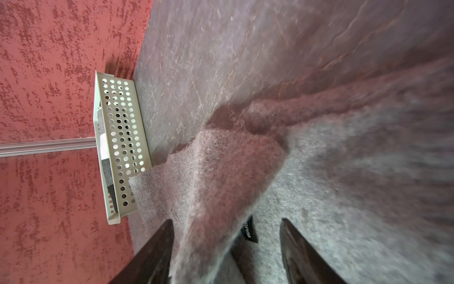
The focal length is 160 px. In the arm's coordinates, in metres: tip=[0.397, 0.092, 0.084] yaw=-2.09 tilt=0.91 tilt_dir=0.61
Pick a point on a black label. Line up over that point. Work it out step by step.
Black label: at (250, 231)
Where the gripper would land: (286, 194)
Error right in the image ≈ -0.038 m
Error up in the image ≈ -0.053 m
Image right, in the arm's axes = (cos(yaw), sin(yaw)) = (cos(-2.09), sin(-2.09)) = (-0.496, -0.868)
Image up, in the arm's axes = (-sin(yaw), cos(yaw)) = (0.868, -0.496)
Move = error right × image right + error up × image up = -0.038 × (-0.496, -0.868) + (-0.053) × (0.868, -0.496) = (-0.027, 0.059) m
New position = tip + move = (0.397, 0.092) + (-0.027, 0.059) = (0.370, 0.151) m
Length of the move = √((-0.027)² + 0.059²) = 0.065 m
Lined up before moving (within 0.02 m)? 0.065 ≥ 0.02, so no
